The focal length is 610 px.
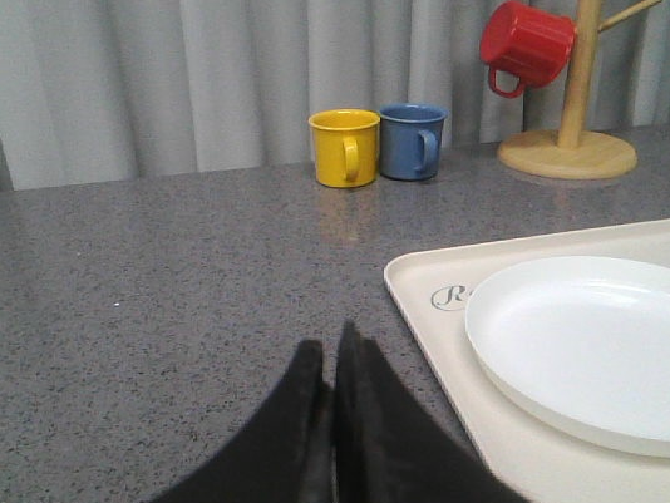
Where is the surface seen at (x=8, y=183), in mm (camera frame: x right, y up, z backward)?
(-366, 76, -699)

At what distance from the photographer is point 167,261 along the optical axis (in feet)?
1.707

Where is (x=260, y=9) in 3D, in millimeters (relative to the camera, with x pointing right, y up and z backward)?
(-81, 262, -666)

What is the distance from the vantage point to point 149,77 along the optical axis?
2.206 feet

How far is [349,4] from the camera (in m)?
0.674

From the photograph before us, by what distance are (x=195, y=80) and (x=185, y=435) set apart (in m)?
0.444

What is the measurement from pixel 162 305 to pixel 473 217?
0.292 m

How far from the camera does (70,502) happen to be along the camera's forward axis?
299 mm

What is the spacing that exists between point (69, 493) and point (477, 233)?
37.5 centimetres

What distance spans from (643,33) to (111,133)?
0.651 m

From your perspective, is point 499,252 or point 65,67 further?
point 65,67

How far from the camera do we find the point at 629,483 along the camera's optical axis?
0.293 meters

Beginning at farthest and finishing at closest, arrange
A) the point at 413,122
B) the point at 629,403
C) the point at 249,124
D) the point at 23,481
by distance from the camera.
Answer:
the point at 249,124 → the point at 413,122 → the point at 629,403 → the point at 23,481

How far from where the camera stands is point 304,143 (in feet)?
2.426

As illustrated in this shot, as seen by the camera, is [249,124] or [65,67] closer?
[65,67]

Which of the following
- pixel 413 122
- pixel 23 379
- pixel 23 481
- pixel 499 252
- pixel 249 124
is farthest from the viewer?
pixel 249 124

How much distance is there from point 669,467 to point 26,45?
649mm

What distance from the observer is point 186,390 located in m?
0.368

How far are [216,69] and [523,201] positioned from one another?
1.163 ft

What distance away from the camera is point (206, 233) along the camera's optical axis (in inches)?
22.29

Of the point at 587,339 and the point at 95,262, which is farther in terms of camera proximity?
the point at 95,262

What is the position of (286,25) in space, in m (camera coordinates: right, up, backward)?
(-0.053, 0.249, -0.677)

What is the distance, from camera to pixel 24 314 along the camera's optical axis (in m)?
0.454
